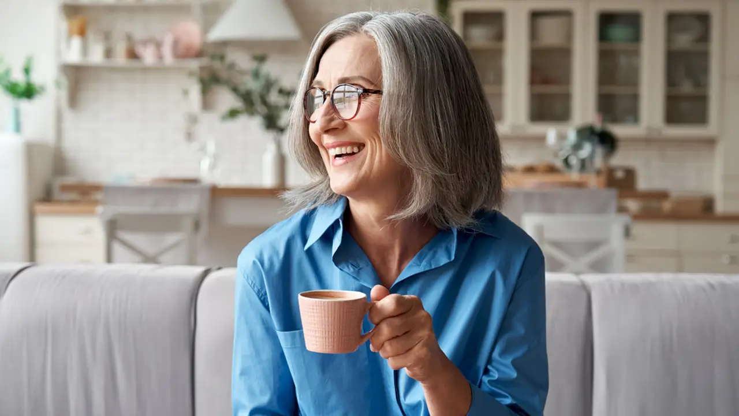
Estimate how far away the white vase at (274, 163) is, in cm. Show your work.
Endpoints: (273, 133), (273, 188)
Actual size ≈ 28.4 cm
Size in pixels = 188 − 133 = 55 px
Focal length ≈ 730 px
Distance = focal length × actual size / size in pixels = 730 × 28.4 / 55 = 376.9 cm
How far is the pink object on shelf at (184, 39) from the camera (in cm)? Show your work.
Endpoints: (186, 19), (186, 58)
Actual size ≈ 28.0 cm
Size in pixels = 58 − 19 = 39 px
Distance = focal length × actual size / size in pixels = 730 × 28.0 / 39 = 524.1 cm
